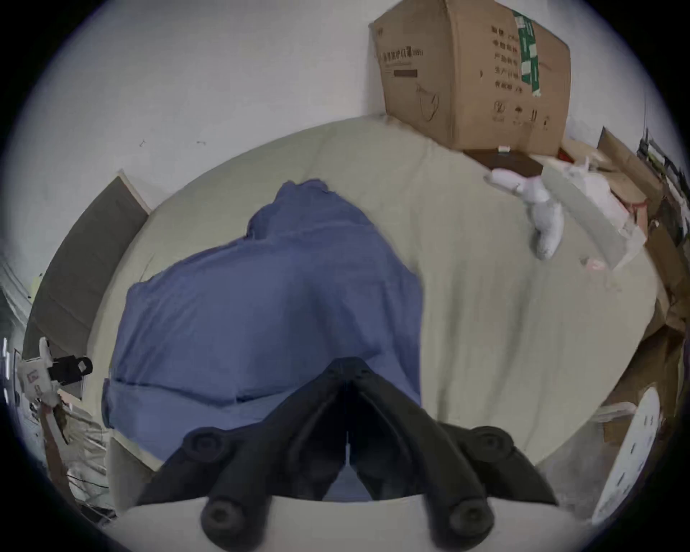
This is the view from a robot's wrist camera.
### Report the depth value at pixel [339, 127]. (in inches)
27.3

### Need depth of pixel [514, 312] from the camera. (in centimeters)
17.5

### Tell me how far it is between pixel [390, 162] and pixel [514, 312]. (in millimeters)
385

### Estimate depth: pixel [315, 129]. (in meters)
0.749

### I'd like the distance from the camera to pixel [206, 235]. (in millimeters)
397

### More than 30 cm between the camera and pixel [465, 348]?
Nope.

